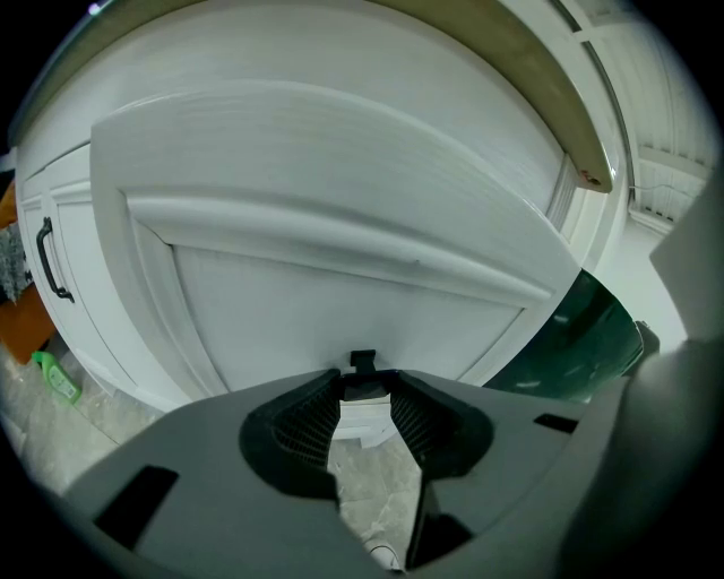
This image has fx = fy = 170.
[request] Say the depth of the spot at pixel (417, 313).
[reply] 0.104 metres
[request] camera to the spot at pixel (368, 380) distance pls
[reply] 0.091 metres
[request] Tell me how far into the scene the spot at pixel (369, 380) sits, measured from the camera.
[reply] 0.091 metres
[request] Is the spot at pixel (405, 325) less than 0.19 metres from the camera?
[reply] yes
